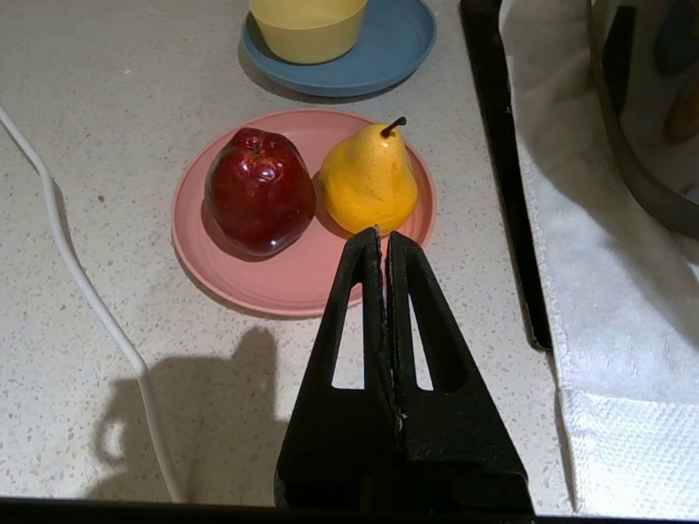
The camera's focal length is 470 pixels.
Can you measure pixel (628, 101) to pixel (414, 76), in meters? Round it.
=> 0.19 metres
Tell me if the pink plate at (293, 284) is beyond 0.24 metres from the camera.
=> yes
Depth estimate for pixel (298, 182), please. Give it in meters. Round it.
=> 0.31 metres
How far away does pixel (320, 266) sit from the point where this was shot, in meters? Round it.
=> 0.34 metres
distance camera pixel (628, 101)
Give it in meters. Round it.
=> 0.33 metres
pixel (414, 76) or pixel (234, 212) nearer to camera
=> pixel (234, 212)
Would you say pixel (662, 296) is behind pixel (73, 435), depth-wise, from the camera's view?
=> yes
